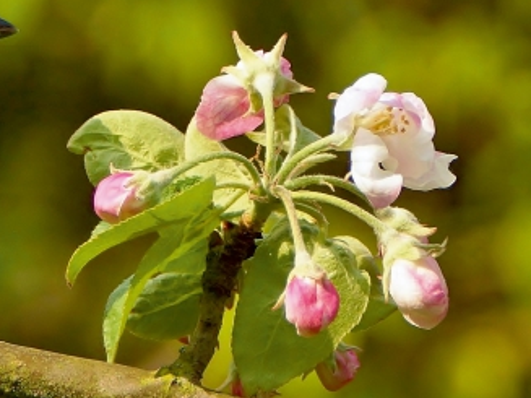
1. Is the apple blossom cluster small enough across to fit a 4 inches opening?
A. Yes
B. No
A.
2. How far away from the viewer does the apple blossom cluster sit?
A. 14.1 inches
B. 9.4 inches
A.
